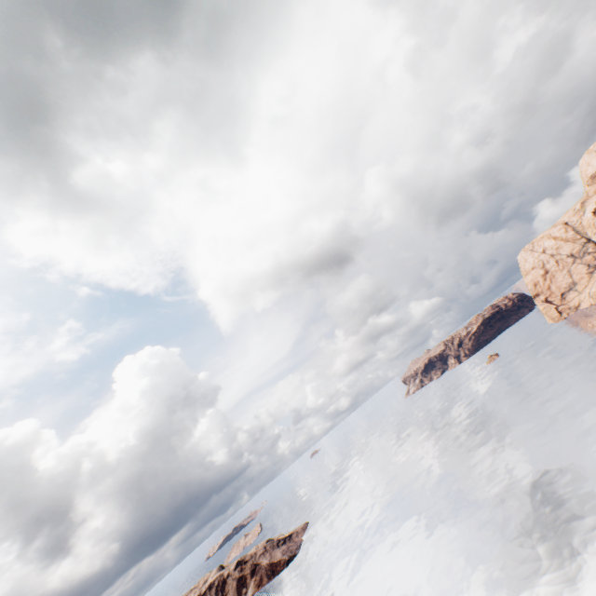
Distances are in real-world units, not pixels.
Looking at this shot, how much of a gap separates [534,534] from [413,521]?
29939mm

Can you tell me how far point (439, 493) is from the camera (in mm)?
65438

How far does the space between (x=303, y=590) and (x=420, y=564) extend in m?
38.9

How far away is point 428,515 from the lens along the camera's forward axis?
199ft

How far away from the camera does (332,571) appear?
69312mm

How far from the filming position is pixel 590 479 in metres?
40.1

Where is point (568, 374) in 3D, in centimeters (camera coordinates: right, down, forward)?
(6326, 1797, 6969)

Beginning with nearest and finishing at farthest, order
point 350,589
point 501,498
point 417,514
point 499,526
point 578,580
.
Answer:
point 578,580, point 499,526, point 501,498, point 350,589, point 417,514

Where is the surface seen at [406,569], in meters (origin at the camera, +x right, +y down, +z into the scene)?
(18.65, 46.66, 51.22)

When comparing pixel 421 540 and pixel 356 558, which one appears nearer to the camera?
pixel 421 540

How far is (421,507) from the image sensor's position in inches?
2589

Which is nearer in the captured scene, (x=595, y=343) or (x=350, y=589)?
(x=350, y=589)

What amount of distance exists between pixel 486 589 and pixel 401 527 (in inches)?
1185

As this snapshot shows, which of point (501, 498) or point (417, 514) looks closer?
point (501, 498)

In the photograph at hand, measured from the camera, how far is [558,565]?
1309 inches

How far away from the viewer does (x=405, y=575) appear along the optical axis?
165 ft

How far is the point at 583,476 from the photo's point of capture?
136 feet

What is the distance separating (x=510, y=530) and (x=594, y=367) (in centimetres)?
4395

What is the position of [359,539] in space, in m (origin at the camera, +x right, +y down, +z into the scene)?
(15.25, 59.50, 73.38)

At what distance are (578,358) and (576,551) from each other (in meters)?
56.4

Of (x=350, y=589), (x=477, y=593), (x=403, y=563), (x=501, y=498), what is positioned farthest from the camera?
(x=350, y=589)

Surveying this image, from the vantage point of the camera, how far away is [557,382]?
231ft

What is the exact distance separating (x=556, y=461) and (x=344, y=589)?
47.0 meters
